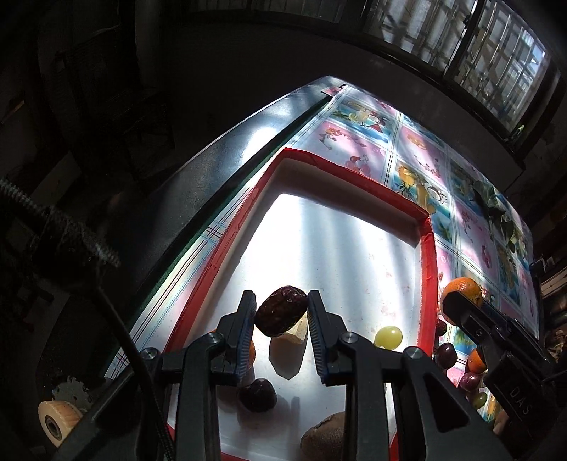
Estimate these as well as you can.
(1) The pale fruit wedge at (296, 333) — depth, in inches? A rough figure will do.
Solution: 6
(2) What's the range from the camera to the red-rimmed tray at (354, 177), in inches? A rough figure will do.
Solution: 9
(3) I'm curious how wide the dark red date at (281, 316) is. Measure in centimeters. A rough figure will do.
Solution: 2
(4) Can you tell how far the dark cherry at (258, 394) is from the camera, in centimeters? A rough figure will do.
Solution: 12
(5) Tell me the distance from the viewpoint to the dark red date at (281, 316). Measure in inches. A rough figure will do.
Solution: 4
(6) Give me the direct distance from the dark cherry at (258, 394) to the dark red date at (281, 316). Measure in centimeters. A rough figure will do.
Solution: 6
